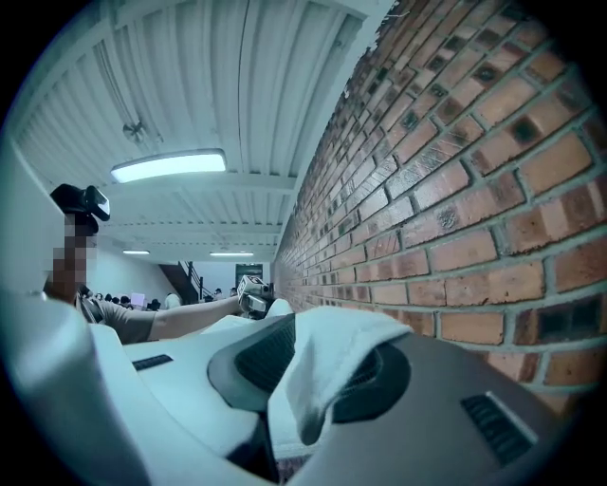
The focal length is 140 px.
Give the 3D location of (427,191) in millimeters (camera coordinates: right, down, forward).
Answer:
(232, -102, 219)

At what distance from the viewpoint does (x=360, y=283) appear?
42.1cm

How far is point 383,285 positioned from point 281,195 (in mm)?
1983

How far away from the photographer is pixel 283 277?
233.5 cm

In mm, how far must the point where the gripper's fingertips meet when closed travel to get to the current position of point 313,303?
806

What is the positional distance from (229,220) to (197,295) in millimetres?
5992

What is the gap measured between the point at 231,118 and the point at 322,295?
1486mm

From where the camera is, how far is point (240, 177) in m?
1.500

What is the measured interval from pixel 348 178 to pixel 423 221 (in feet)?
1.097

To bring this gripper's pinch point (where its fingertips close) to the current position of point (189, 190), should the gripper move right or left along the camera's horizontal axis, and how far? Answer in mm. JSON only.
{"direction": "left", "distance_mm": 1346}

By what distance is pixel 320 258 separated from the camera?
0.757 m

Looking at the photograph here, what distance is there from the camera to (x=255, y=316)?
1.288 ft

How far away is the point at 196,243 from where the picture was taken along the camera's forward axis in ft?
11.854

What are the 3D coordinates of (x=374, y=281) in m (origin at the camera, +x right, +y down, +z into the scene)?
(0.185, 0.101, 0.365)

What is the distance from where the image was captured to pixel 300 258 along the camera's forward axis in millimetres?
1191

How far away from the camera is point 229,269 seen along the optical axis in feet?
18.403

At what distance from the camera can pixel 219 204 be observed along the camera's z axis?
6.785 feet

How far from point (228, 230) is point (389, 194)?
3079 mm

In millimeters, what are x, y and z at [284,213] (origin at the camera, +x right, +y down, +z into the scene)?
(-409, -572, 2565)

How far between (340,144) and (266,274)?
5.138 metres

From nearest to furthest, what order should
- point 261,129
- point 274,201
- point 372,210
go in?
point 372,210, point 261,129, point 274,201

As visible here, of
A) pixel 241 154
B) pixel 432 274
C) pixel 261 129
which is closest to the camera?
pixel 432 274

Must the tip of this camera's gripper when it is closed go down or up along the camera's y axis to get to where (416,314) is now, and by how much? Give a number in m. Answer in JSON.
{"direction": "down", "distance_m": 0.088}

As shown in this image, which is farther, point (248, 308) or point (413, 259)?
point (248, 308)

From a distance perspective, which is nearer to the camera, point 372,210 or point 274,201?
point 372,210

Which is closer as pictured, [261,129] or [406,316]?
[406,316]

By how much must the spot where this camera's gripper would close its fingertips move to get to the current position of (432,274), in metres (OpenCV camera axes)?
(0.237, 0.003, 0.105)
